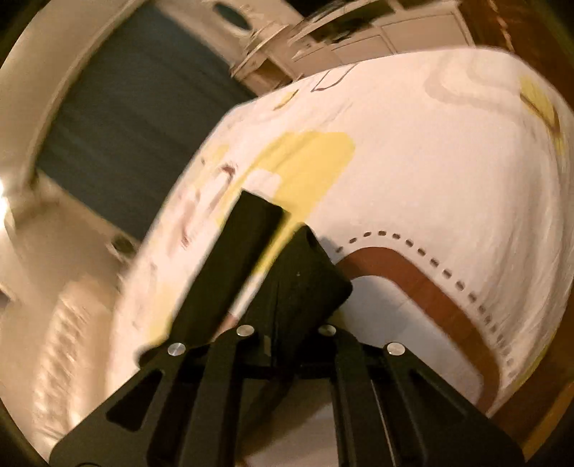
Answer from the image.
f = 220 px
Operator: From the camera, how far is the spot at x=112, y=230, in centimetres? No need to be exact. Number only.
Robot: 246
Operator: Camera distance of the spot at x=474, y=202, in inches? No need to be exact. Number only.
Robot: 4
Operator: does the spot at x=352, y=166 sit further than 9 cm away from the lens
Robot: Yes
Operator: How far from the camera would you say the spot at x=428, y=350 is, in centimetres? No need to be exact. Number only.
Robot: 9
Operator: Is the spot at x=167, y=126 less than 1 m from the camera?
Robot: No
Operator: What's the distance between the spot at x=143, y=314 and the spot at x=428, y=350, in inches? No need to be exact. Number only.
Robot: 32
